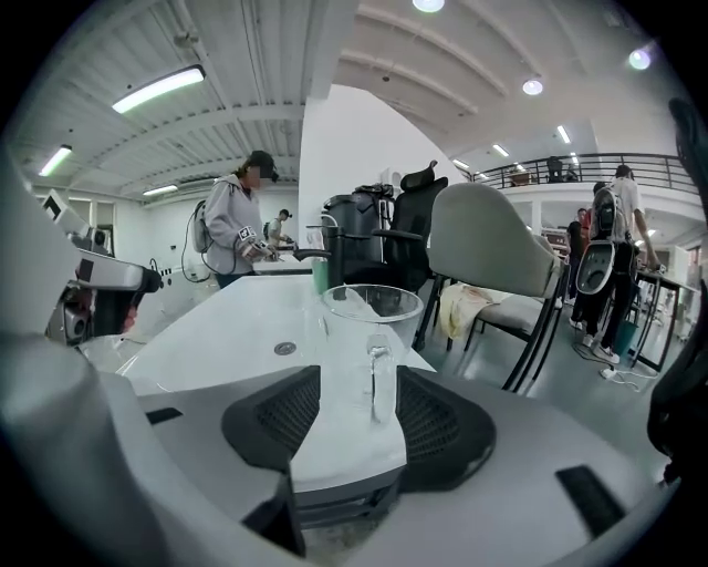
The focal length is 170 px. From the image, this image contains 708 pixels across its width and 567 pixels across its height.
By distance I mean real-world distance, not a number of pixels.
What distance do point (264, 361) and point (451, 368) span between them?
958mm

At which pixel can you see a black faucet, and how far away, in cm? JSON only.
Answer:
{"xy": [329, 258], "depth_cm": 37.9}

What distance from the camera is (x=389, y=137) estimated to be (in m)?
2.271

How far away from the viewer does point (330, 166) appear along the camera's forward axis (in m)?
1.779

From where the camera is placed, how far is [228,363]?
0.168 meters

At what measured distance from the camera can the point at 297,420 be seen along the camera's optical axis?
0.072m

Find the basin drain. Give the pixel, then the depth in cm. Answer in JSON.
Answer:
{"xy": [285, 349], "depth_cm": 21.3}

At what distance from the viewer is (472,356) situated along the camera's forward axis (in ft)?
2.863

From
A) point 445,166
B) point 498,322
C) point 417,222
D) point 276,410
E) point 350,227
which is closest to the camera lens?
point 276,410

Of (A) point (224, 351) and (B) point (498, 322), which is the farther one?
(B) point (498, 322)

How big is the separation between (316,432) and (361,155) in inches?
114.40

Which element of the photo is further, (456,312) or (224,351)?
(456,312)

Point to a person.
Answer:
[238,227]

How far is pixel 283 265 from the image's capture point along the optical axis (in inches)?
41.64

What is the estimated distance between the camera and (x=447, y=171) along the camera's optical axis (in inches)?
109.99

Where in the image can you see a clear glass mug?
(371, 316)

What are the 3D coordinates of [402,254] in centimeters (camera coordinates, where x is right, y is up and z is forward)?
(23.9, 14.8, 81.3)

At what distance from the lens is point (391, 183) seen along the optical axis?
239.8 cm

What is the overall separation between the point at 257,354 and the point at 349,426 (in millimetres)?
152

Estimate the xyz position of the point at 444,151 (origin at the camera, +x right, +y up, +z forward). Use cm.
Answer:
(352.1, 520.5, 508.6)

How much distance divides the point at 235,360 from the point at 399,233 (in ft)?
2.270

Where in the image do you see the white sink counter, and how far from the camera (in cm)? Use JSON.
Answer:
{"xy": [233, 322], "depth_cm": 27.1}
